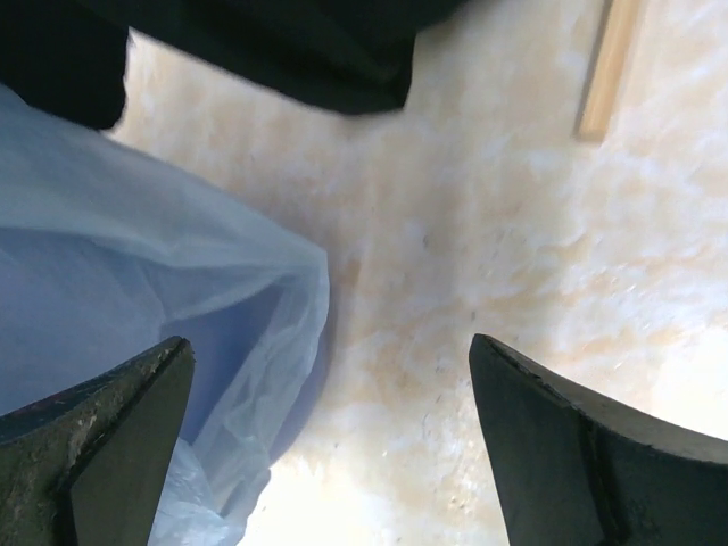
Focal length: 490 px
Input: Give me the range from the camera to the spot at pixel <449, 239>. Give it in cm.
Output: 31.9 cm
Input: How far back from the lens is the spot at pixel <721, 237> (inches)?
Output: 10.2 in
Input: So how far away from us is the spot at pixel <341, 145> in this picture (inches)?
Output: 14.0 in
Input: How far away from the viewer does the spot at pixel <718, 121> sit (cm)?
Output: 26.4 cm
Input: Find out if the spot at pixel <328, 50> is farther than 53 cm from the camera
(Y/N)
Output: N
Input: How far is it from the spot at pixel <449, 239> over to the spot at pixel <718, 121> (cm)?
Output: 15.4 cm
